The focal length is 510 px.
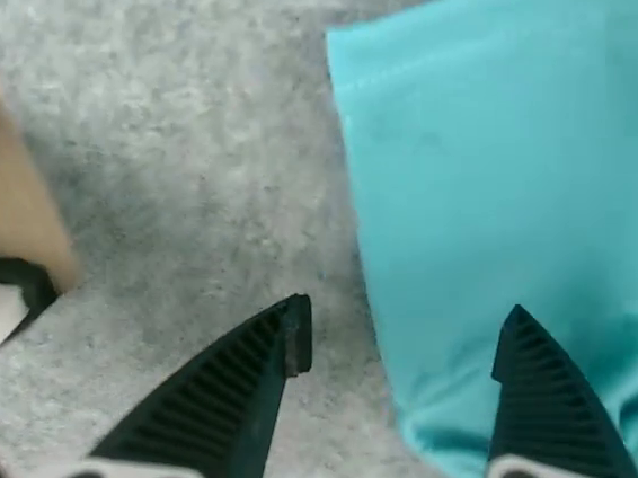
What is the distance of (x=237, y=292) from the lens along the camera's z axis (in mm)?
148

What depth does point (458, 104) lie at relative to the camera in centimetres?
10.8

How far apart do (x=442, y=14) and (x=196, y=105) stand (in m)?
0.058

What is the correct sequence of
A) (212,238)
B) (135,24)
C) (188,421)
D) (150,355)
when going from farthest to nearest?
1. (150,355)
2. (212,238)
3. (135,24)
4. (188,421)

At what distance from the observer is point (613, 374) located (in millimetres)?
136

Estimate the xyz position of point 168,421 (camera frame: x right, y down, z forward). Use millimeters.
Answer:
(-25, 31, 89)

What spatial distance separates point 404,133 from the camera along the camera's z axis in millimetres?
113

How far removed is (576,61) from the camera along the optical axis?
0.101 metres

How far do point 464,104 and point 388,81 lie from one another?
0.056 ft

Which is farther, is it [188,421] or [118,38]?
[118,38]

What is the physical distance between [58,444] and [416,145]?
0.168 m

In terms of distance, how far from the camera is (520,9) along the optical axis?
0.327 feet

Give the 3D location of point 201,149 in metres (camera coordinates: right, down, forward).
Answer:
(-0.029, -0.022, 0.125)

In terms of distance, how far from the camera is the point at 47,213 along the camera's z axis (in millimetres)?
141

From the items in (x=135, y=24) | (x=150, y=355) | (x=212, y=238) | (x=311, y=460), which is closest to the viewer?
(x=135, y=24)

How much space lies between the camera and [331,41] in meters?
0.109

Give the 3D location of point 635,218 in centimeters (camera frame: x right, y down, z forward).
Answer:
(7.5, -0.5, 11.7)

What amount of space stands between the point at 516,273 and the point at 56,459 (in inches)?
7.00

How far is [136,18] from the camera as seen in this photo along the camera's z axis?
0.111m

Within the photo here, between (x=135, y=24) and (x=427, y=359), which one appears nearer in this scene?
(x=135, y=24)

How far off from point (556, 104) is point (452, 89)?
0.073 feet

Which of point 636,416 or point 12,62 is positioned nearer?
point 12,62

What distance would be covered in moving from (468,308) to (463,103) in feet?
0.183
